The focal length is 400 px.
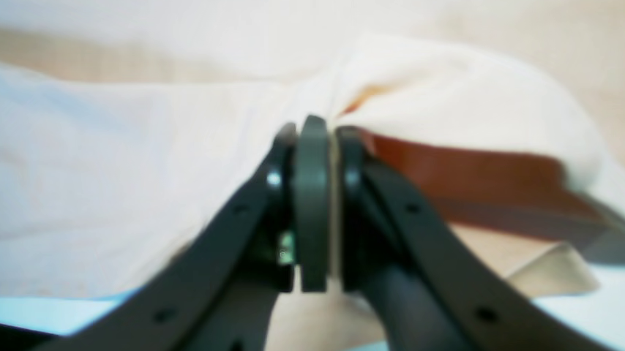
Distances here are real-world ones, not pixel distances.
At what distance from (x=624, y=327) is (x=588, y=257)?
0.104 feet

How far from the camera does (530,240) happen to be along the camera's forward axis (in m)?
0.144

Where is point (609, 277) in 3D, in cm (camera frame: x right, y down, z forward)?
(11.4, 3.9, 14.8)

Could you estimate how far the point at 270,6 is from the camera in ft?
0.690

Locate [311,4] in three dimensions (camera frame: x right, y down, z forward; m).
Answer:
(0.000, -0.087, 0.203)

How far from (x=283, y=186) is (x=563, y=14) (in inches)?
5.54

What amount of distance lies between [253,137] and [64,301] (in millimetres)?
187

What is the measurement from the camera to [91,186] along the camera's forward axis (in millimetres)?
263

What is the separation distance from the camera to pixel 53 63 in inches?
11.07

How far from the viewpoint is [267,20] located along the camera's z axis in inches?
8.31

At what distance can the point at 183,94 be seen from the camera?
22.9cm

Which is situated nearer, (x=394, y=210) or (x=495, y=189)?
(x=394, y=210)

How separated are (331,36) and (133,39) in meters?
0.126

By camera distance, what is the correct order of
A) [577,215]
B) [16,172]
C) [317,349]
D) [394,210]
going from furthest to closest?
[16,172], [317,349], [577,215], [394,210]

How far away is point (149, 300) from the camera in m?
0.065

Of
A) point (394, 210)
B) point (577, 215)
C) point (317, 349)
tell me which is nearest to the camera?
point (394, 210)

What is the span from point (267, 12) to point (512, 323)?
195 millimetres

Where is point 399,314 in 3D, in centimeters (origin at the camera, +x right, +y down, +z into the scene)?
(1.7, 2.7, 7.8)

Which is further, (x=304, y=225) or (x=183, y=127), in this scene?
(x=183, y=127)

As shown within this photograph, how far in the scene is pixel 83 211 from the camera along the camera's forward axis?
267mm

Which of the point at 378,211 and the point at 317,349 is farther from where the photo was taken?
the point at 317,349

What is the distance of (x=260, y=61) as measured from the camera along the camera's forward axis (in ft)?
0.697
